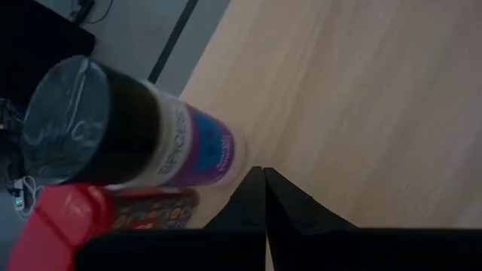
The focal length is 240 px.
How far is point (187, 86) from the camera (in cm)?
19.9
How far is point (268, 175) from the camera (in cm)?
9.7
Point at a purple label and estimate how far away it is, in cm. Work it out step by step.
Position in the image: (208, 162)
Opposite edges: (195, 185), (213, 118)
Span in pixels = sqrt((213 - 195)^2 + (185 - 118)^2) = 69 px
True span ≈ 3.7 cm
Distance = focal length * true span / span in pixels = 240 * 3.7 / 69 = 12.9 cm
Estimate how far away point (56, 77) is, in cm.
7.8
